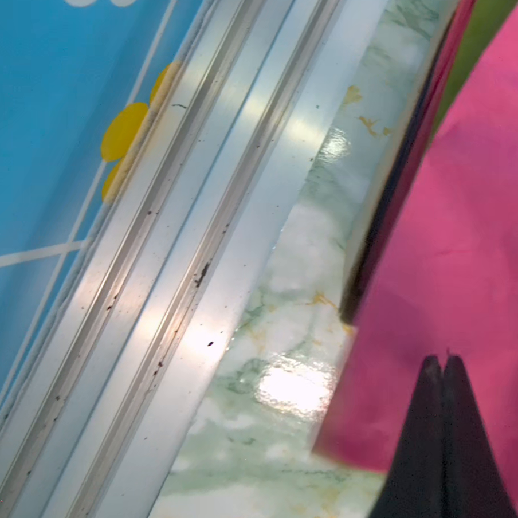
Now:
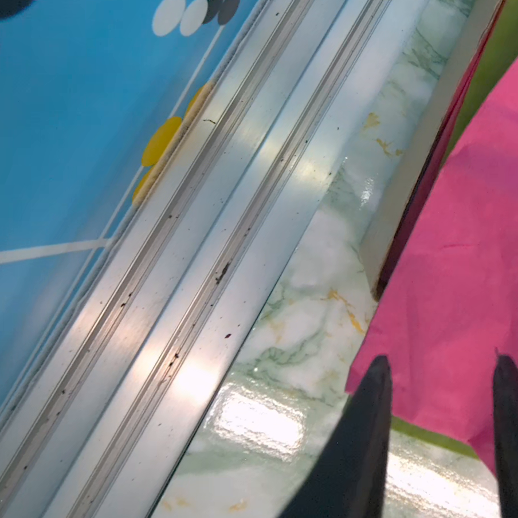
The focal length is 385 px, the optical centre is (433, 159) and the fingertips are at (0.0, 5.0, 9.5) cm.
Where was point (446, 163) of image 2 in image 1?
[430, 147]
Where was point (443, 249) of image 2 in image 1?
[431, 257]
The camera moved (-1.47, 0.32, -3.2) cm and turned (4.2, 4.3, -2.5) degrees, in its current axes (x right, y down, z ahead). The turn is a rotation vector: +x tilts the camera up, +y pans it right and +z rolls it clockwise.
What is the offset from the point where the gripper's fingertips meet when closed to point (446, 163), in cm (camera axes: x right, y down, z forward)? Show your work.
Same point in image 1: (430, 147)
Lens distortion: small
With the camera's turn undone = (430, 147) rotated by (-4.2, -4.3, 2.5) degrees = (401, 174)
Parallax in x = 401 − 446 = -45 px
Pixels from centre = 401 − 433 = -32 px
Depth = (focal length × move right − pixels from centre × move ahead) / parallax = (385 × (-1.47) − (-32) × (-3.2)) / (-45) = (-565.95 − 102.4) / (-45) = -668.35 / (-45) = 14.9 cm
Right of the camera = (x − centre x) × depth / focal length = (446 − 433) × 14.9 / 385 = 0.5 cm
Down from the camera = (y − centre y) × depth / focal length = (163 − 159) × 14.9 / 385 = 0.2 cm
From the fingertips = (right, down, depth) − fingertips = (0.5, 0.2, 14.9) − (0.0, 5.0, 9.5) = (0.5, -4.8, 5.4) cm
Is that point where the fingertips would close? no
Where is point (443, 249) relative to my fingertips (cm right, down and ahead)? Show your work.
Same point in image 1: (431, 257)
Lens distortion: small
With the camera's turn undone = (431, 257) rotated by (-4.2, -4.3, 2.5) degrees = (397, 287)
Parallax in x = 397 − 443 = -46 px
Pixels from centre = 397 − 433 = -36 px
Depth = (focal length × move right − pixels from centre × move ahead) / parallax = (385 × (-1.47) − (-36) × (-3.2)) / (-46) = (-565.95 − 115.2) / (-46) = -681.15 / (-46) = 14.8 cm
Right of the camera ≈ 0.4 cm
Down from the camera ≈ 3.2 cm
From the fingertips = (right, down, depth) − fingertips = (0.4, 3.2, 14.8) − (0.0, 5.0, 9.5) = (0.4, -1.8, 5.3) cm
Is that point where the fingertips would close? no
